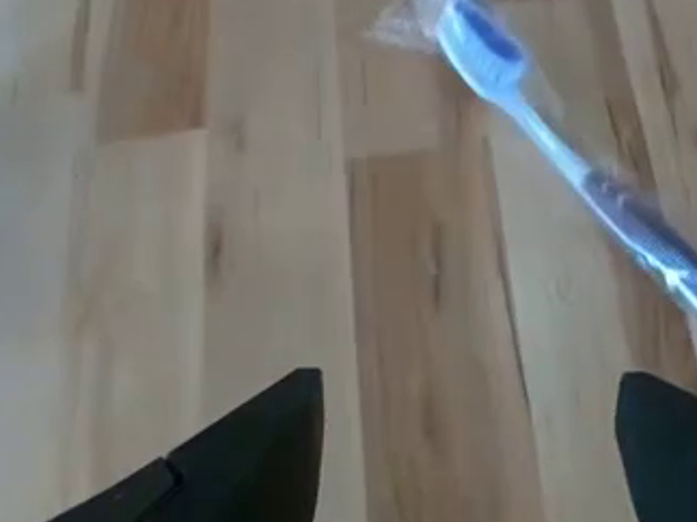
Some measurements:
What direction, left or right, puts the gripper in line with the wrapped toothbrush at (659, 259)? right
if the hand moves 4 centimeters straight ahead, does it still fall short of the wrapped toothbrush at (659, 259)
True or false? True
